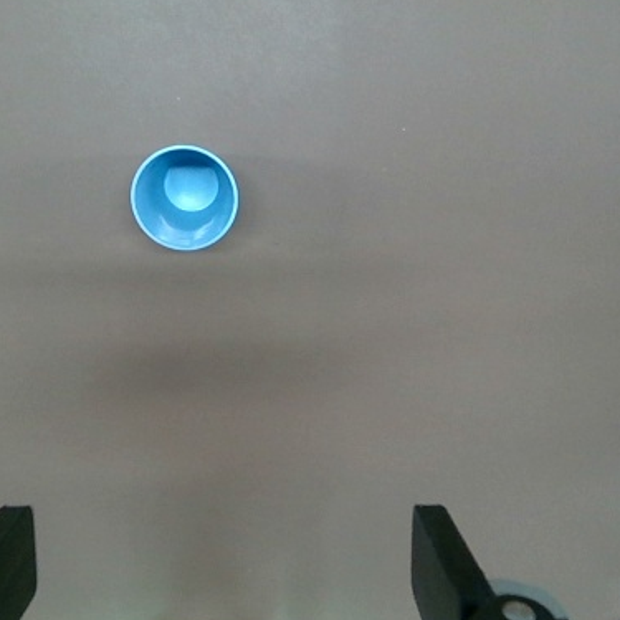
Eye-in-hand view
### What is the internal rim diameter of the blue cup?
3.0 in

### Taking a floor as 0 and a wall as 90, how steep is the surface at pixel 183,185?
3°

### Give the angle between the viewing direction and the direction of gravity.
19°

